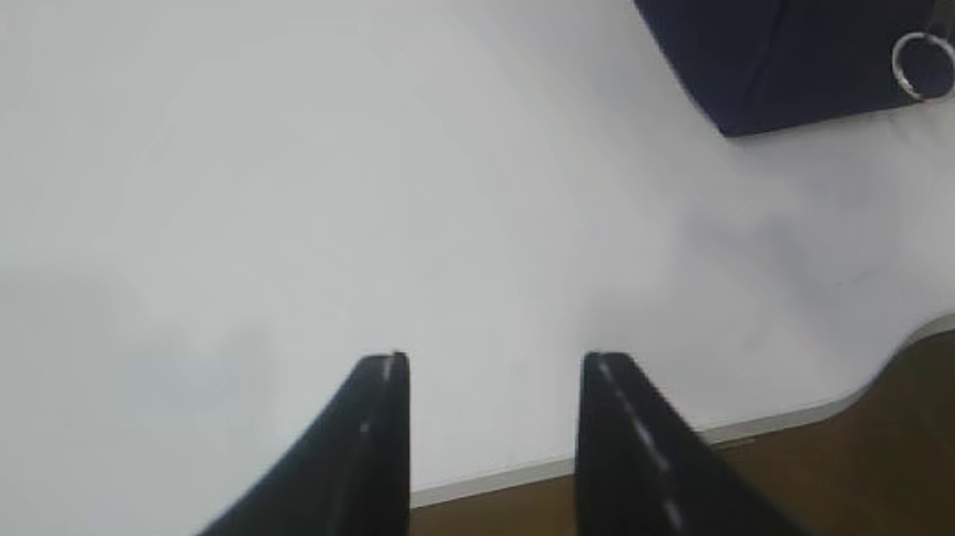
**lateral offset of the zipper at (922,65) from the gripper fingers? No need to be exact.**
Right 19 centimeters.

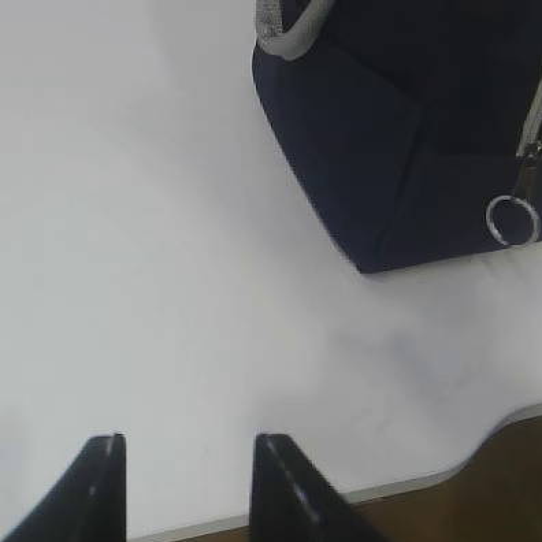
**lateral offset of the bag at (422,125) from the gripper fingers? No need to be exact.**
Right 11 centimeters.

